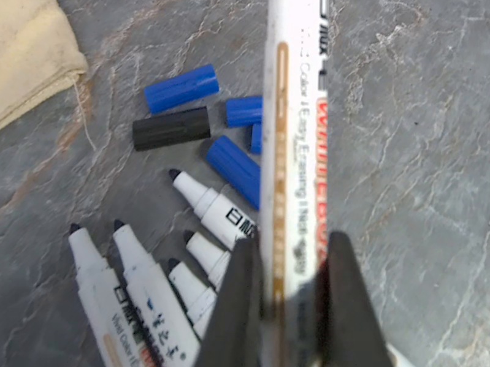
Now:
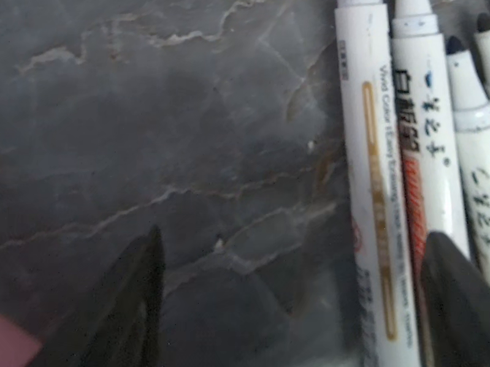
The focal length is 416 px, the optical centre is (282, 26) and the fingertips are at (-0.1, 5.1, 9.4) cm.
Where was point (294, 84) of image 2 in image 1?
[72, 366]
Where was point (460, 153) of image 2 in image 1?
[199, 340]
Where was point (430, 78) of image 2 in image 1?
[150, 302]
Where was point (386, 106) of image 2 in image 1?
[125, 343]
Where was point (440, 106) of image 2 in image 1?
[165, 317]
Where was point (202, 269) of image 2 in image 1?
out of view
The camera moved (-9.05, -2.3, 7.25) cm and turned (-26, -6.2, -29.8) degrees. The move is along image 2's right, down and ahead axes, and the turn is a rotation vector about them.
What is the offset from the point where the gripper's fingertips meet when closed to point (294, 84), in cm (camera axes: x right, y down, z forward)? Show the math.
Match in image 1: (72, 366)
Lens distortion: small
With the camera's turn undone = (72, 366) rotated by (26, 6.2, 29.8) degrees = (84, 21)
Shift in x = 84 - 294 = -210 px
Pixels from centre = 84 - 282 = -198 px
Depth = (focal length * move right - pixels from centre * move ahead) / shift = (416 * (-9.05) - (-198) * 7.25) / (-210) = (-3764.8 - (-1435.5)) / (-210) = -2329.3 / (-210) = 11.1 cm
Right of the camera = (x - centre x) * depth / focal length = (294 - 282) * 11.1 / 416 = 0.3 cm
Down from the camera = (y - centre y) * depth / focal length = (84 - 26) * 11.1 / 416 = 1.5 cm
Offset = (right, down, depth) - fingertips = (0.3, 1.5, 11.1) - (-0.1, 5.1, 9.4) = (0.4, -3.6, 1.7) cm
Would the fingertips close on that exact spot? no
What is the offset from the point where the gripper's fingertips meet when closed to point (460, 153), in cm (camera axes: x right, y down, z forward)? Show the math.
Match in image 1: (199, 340)
Lens distortion: small
With the camera's turn undone = (199, 340) rotated by (26, 6.2, 29.8) degrees = (179, 57)
Shift in x = 179 - 460 = -281 px
Pixels from centre = 179 - 282 = -103 px
Depth = (focal length * move right - pixels from centre * move ahead) / shift = (416 * (-9.05) - (-103) * 7.25) / (-281) = (-3764.8 - (-746.75)) / (-281) = -3018.05 / (-281) = 10.7 cm
Right of the camera ≈ 4.6 cm
Down from the camera ≈ 3.1 cm
Offset = (right, down, depth) - fingertips = (4.6, 3.1, 10.7) - (-0.1, 5.1, 9.4) = (4.7, -2.0, 1.3) cm
Would the fingertips close on that exact spot? no
